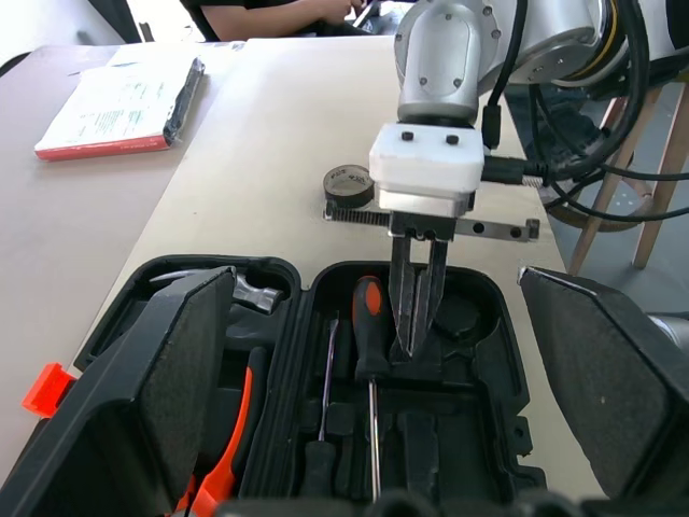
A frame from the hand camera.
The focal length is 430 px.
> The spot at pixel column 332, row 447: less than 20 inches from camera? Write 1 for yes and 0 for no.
1
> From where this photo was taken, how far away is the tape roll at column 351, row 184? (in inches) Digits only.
15.7
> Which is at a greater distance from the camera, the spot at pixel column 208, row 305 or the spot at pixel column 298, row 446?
spot at pixel column 298, row 446
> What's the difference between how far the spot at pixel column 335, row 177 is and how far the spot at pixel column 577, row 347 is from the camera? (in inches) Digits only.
13.0
